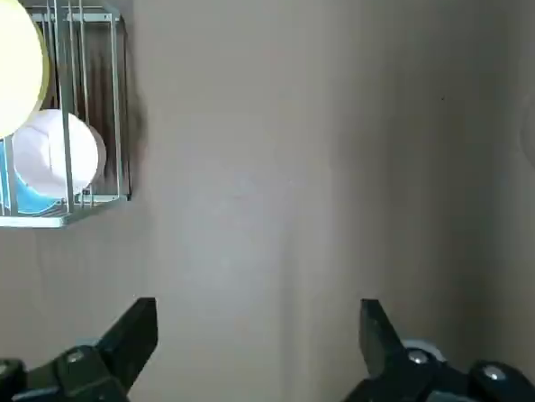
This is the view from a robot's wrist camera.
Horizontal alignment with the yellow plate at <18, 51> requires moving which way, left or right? left
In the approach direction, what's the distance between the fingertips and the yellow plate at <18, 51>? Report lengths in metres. 0.263
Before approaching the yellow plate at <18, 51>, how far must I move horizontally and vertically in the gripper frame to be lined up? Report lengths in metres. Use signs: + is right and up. -0.297, 0.179
